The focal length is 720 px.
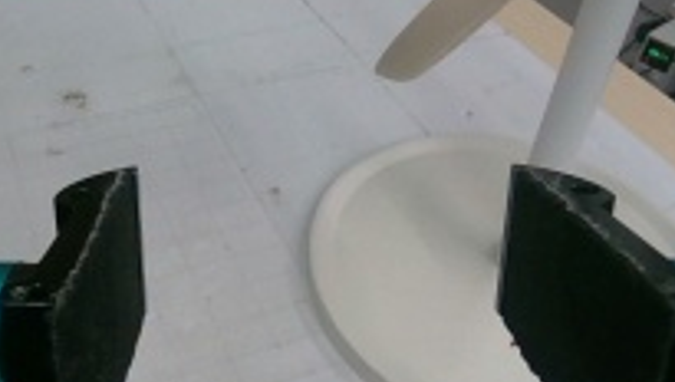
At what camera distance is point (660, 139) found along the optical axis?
0.511 metres

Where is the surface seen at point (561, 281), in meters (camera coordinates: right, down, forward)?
(0.024, 0.010, 0.082)

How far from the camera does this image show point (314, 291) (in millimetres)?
355

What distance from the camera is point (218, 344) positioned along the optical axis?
330mm

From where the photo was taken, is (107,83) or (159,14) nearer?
(107,83)

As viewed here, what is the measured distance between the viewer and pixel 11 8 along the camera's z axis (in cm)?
54.1

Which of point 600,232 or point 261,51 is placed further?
point 261,51

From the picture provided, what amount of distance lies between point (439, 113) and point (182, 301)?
229 mm

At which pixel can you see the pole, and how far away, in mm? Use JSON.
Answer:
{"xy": [607, 11], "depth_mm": 273}

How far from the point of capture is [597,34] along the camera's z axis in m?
0.279

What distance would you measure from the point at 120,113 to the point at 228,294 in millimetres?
168

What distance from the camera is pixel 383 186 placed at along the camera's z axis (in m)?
0.411

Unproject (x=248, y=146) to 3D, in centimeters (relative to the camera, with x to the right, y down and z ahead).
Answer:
(-5.6, -2.8, 44.2)

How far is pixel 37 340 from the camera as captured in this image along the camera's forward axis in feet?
0.220

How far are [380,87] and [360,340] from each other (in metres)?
0.228

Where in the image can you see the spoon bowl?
(465, 4)

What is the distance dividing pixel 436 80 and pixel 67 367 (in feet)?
1.540

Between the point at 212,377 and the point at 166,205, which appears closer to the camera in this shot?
the point at 212,377

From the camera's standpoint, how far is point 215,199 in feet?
1.322
